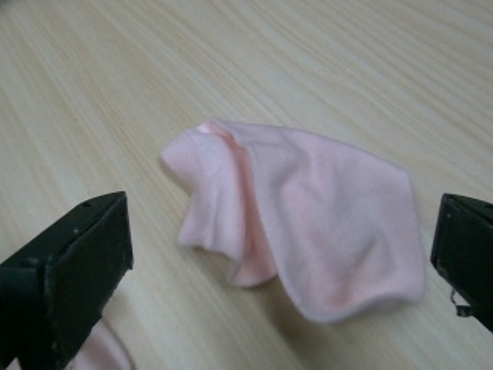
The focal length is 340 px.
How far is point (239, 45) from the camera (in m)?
0.210
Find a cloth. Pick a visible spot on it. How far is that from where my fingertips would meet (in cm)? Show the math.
Where the fingertips would meet: pixel (277, 204), depth ≈ 11.2 cm
Cloth: pixel (302, 204), depth ≈ 14.2 cm
Ahead = object depth - fingertip depth = 14.2 - 11.2 = 3.0 cm
Right of the fingertips ≈ 1.3 cm
Down from the fingertips ≈ 0.2 cm
Straight-line distance = √(ahead² + right² + down²) = √(3.0² + 1.3² + 0.2²) = 3.3 cm
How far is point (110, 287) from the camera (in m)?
0.082
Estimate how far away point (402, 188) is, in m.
0.157
